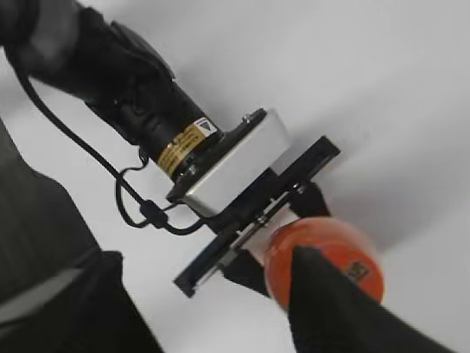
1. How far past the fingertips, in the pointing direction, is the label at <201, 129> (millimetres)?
206
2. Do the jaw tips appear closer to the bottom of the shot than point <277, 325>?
no
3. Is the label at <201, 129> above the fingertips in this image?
yes
